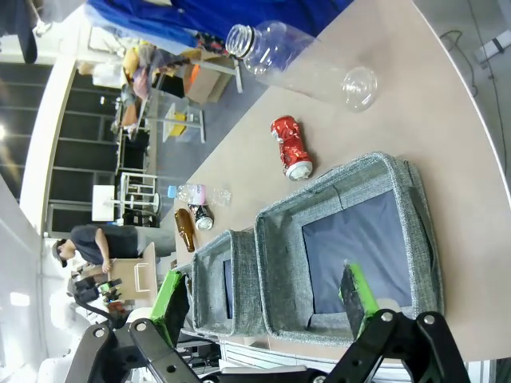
Of the dark can at [201, 213] and the red can at [297, 163], how many sit further right in the photo than the red can at [297, 163]: one or none? -> none
If this were one lens of a stereo pair, which would show the larger disparity between left and right images: the dark can at [201, 213] or the red can at [297, 163]? -> the red can
Which direction, right or left in the image, do you nudge the red can at [297, 163] to move it nearer the dark can at [201, 213]? -> left
